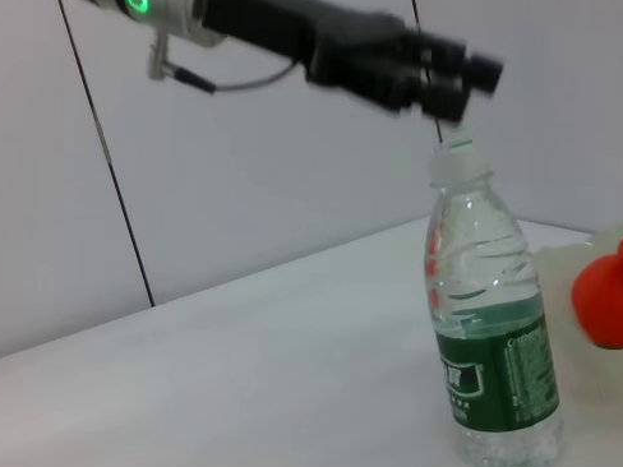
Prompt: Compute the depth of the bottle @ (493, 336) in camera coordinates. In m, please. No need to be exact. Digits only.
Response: 0.39

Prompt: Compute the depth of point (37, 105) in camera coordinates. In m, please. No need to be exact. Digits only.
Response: 0.84

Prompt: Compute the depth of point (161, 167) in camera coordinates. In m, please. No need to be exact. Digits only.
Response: 0.89

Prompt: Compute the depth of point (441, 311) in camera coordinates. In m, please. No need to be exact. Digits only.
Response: 0.40

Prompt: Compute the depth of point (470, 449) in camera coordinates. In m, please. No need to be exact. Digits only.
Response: 0.42

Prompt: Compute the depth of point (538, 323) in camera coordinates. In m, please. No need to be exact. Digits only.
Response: 0.40

